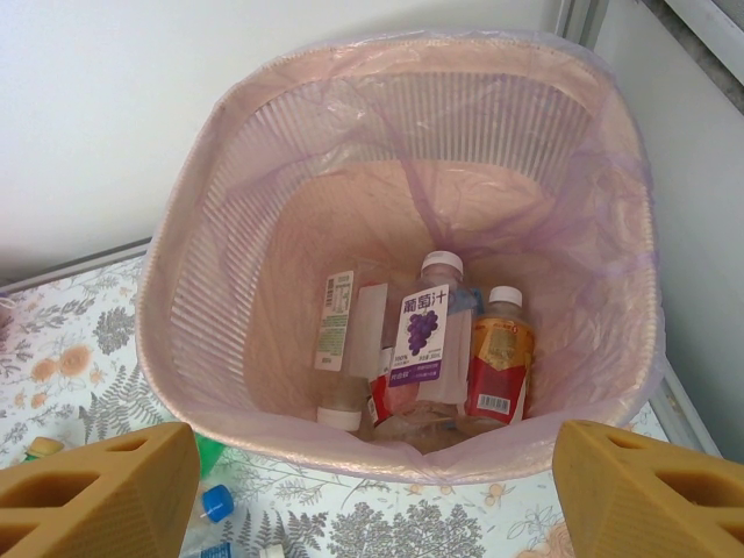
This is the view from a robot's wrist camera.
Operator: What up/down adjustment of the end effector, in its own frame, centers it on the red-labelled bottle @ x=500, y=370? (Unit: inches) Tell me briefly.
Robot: Move 6.3 inches down.
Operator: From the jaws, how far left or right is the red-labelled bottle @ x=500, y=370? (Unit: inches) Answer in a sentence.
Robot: The sideways correction needed to align the end effector with the red-labelled bottle @ x=500, y=370 is 4.1 inches right.
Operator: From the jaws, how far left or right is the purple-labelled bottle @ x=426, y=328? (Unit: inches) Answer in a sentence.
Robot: The sideways correction needed to align the end effector with the purple-labelled bottle @ x=426, y=328 is 1.8 inches right.
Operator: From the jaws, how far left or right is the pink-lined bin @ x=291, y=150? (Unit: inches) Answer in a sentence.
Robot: The sideways correction needed to align the end effector with the pink-lined bin is 2.5 inches left.
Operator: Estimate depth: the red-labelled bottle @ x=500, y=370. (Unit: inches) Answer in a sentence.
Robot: The estimated depth of the red-labelled bottle @ x=500, y=370 from the camera is 14.7 inches.
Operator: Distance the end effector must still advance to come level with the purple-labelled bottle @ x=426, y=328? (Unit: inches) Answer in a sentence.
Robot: Depth-wise, along the approach, the purple-labelled bottle @ x=426, y=328 lies in front of the fingers by 10.6 inches.
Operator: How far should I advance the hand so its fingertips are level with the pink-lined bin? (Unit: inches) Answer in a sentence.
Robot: Along the tool axis, the pink-lined bin sits beyond the tool tip by 11.2 inches.
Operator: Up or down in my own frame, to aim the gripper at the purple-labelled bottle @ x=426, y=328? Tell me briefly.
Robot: The gripper should go down.
